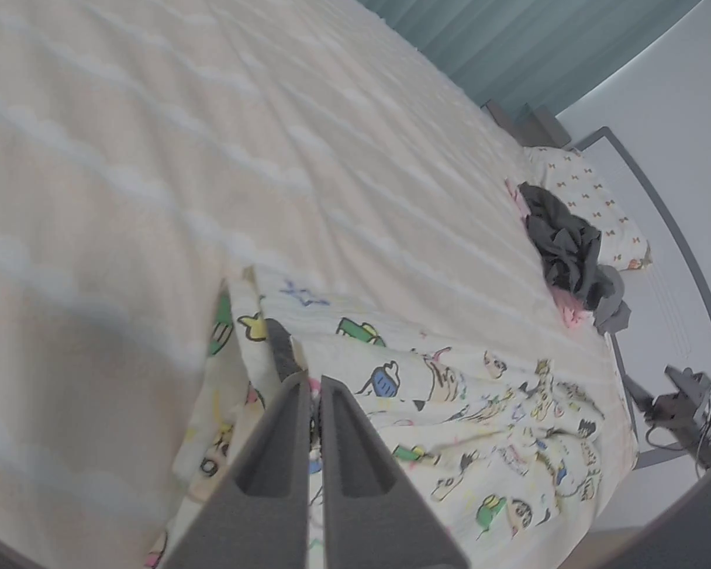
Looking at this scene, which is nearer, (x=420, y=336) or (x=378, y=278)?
(x=420, y=336)

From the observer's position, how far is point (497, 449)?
0.27 meters

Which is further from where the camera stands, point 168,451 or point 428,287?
point 428,287

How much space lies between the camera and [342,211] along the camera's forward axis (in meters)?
0.27

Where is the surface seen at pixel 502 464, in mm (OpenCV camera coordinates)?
(140, 173, 262)

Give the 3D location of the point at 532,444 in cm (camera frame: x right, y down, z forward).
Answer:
(19.5, 18.0, 30.1)

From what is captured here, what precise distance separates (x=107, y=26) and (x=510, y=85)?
1795 millimetres

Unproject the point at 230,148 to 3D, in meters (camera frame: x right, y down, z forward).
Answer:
(-0.095, -0.102, 0.203)

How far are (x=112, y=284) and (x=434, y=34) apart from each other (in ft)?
5.17

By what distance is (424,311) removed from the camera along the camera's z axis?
0.29 m

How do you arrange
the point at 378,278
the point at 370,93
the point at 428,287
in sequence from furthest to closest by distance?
the point at 370,93
the point at 428,287
the point at 378,278

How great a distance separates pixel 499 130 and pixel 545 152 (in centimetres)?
29.3

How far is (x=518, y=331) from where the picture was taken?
0.43 meters

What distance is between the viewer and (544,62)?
1187 mm

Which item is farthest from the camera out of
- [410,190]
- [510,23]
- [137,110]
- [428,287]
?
[510,23]

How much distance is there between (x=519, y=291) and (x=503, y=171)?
0.49 m

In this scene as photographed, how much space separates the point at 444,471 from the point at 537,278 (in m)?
0.54

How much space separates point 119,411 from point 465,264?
385mm

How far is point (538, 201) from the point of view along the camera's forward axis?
0.80 m

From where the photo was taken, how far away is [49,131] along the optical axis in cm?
11.2

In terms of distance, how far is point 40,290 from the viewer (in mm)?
99

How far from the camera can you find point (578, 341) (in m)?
0.68
